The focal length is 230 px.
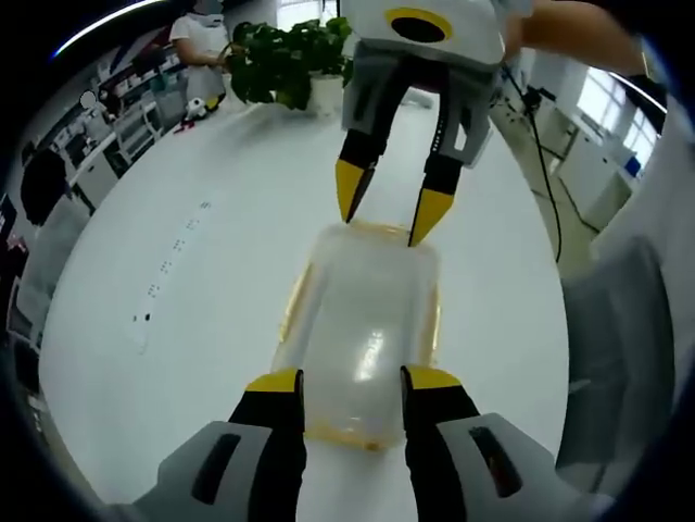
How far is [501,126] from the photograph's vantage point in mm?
2344

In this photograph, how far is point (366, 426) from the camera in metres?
0.17

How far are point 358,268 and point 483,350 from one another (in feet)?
0.57

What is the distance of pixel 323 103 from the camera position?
0.45 metres

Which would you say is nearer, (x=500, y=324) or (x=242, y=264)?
(x=500, y=324)

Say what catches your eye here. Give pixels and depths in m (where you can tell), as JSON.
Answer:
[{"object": "clear plastic food container", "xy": [364, 337]}, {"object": "white table", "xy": [196, 272], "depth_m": 0.259}]

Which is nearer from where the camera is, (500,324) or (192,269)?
(500,324)

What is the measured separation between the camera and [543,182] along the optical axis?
5.556 feet

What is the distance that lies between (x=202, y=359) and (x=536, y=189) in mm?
2506

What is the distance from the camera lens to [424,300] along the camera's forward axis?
0.25m

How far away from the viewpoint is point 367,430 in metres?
0.17

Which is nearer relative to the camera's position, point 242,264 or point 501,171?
point 242,264

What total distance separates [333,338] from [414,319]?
87mm

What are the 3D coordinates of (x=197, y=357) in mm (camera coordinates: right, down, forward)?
(-178, 110, 201)

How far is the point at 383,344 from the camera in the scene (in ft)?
0.72

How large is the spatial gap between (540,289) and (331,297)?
293 mm

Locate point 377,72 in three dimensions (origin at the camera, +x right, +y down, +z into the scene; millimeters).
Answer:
(15, -116, 107)

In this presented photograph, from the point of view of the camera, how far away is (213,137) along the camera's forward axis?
479mm
